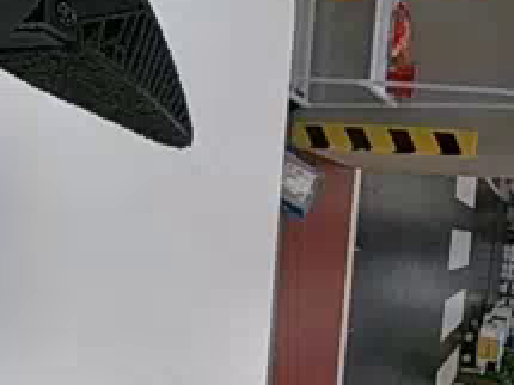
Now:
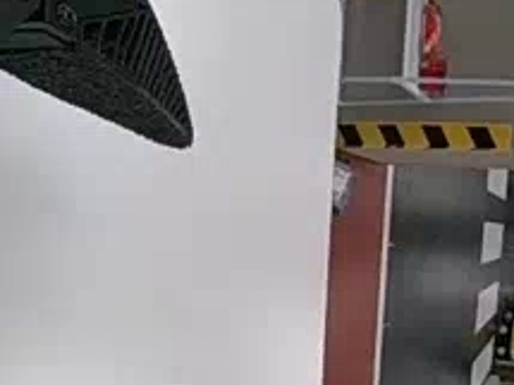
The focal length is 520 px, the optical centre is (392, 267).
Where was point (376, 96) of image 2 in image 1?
[343, 98]
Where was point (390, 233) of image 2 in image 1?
[357, 237]
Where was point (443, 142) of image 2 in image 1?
[410, 146]
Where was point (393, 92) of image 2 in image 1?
[360, 94]
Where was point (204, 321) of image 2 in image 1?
[126, 315]
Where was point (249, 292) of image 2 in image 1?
[181, 287]
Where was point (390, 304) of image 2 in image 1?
[355, 309]
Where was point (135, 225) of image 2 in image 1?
[42, 207]
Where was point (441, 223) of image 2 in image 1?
[408, 229]
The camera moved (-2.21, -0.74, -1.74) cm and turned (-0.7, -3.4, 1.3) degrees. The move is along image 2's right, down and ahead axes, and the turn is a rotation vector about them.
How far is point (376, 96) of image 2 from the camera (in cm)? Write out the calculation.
Match in image 1: (343, 98)
Lens distortion: small
Without the rotation = (343, 98) rotated by (0.7, 3.4, -1.3) degrees = (370, 92)
Shift in x = 370 - 376 = -6 px, too small to triangulate
Depth ≈ 215.3 cm
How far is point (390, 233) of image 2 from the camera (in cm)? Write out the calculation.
Match in image 1: (357, 237)
Lens distortion: small
Without the rotation = (357, 237) rotated by (0.7, 3.4, -1.3) degrees = (387, 231)
Shift in x = 387 - 390 = -3 px, too small to triangulate
Depth ≈ 323.9 cm
